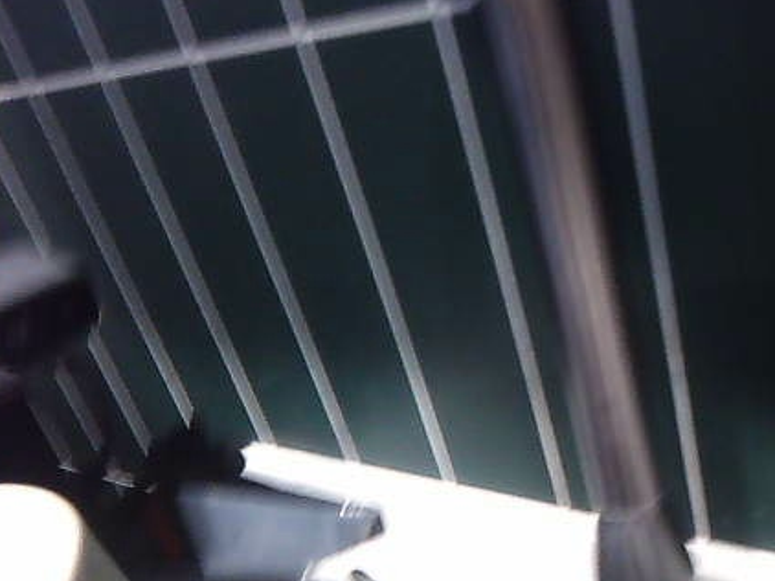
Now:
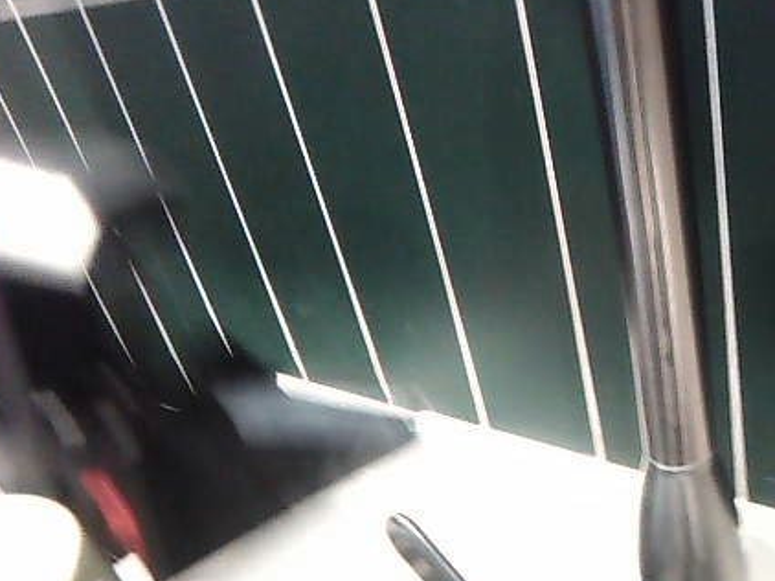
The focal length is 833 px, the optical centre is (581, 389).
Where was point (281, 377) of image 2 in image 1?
[249, 444]
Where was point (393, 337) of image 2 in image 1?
[357, 399]
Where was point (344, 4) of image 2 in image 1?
[285, 84]
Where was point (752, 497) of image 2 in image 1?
[714, 535]
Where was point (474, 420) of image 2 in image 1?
[443, 478]
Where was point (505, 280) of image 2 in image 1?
[459, 338]
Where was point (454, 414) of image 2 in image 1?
[424, 473]
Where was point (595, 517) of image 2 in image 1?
[562, 568]
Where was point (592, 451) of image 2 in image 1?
[555, 502]
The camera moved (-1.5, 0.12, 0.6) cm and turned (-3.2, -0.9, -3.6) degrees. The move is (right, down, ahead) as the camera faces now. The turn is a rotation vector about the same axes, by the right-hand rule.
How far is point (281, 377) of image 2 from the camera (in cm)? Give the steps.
Same point in image 1: (249, 444)
Lens distortion: small
Corrected for the turn = (249, 444) rotated by (3.2, 0.9, 3.6) degrees = (263, 377)
Disparity in x = 263 − 281 = -18 px
Pixels from centre = 263 − 581 = -318 px
Depth = (focal length × move right − pixels from centre × move ahead) / disparity = (833 × (-1.5) − (-318) × 0.6) / (-18) = (-1249.5 − (-190.8)) / (-18) = -1058.7 / (-18) = 58.8 cm
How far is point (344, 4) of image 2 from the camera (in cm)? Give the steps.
Same point in image 1: (285, 84)
Lens distortion: small
Corrected for the turn = (285, 84) rotated by (3.2, 0.9, 3.6) degrees = (315, 14)
Disparity in x = 315 − 344 = -29 px
Pixels from centre = 315 − 581 = -266 px
Depth = (focal length × move right − pixels from centre × move ahead) / disparity = (833 × (-1.5) − (-266) × 0.6) / (-29) = (-1249.5 − (-159.6)) / (-29) = -1089.9 / (-29) = 37.6 cm
